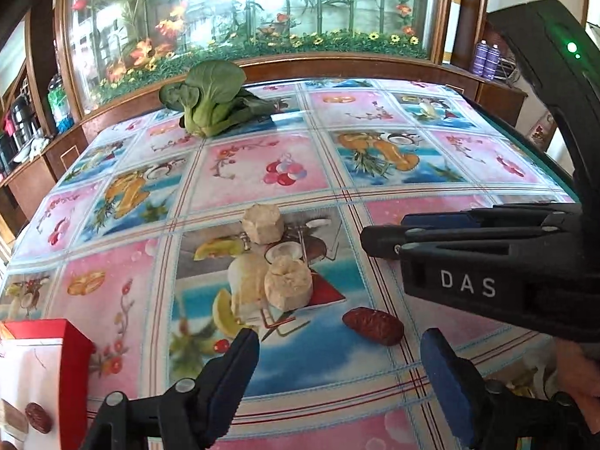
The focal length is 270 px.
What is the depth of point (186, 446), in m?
0.047
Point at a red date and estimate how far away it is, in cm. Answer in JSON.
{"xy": [376, 325], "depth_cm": 12.9}
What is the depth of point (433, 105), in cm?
38.6
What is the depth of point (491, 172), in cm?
26.0
